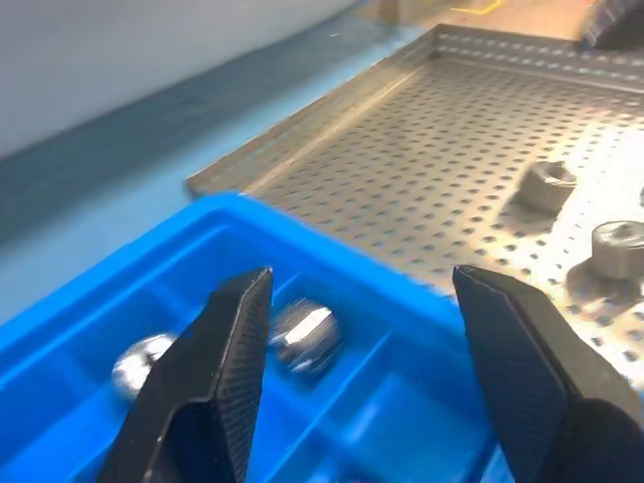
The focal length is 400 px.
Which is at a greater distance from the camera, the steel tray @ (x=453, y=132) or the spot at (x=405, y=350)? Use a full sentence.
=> Given the steel tray @ (x=453, y=132) and the spot at (x=405, y=350), the farther one from the lens is the steel tray @ (x=453, y=132).
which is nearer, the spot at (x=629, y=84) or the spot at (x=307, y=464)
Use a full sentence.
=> Between the spot at (x=629, y=84) and the spot at (x=307, y=464), the one that comes first in depth is the spot at (x=307, y=464).
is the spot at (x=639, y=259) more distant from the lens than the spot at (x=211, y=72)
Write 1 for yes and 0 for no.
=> 0
